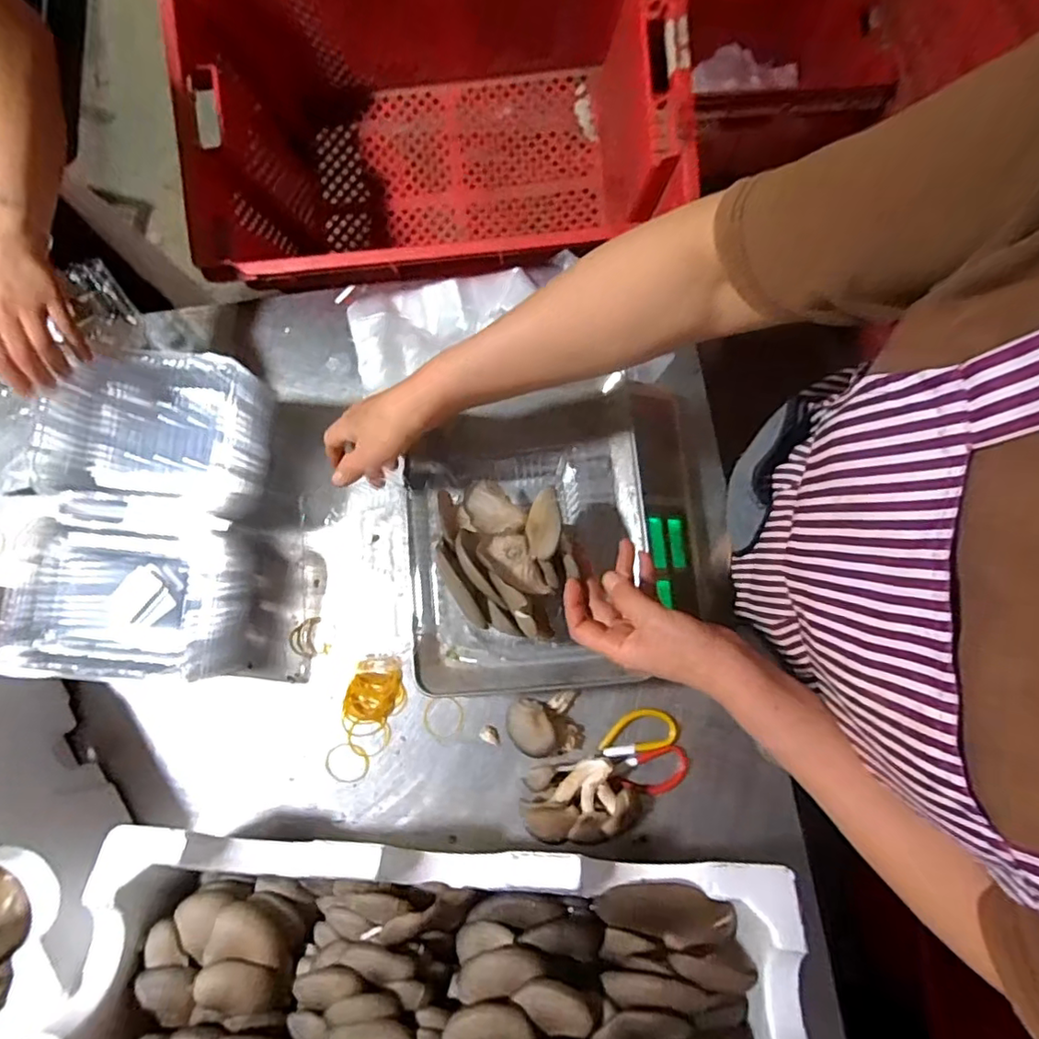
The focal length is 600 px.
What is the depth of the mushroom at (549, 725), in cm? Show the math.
Edge pixels: (506, 729), (582, 729)
Physical size ≈ 8.2 cm
Size in pixels = 582 - 506 = 76 px
Distance from the camera = focal length × physical size / size in pixels = 600 × 8.2 / 76 = 64.7 cm
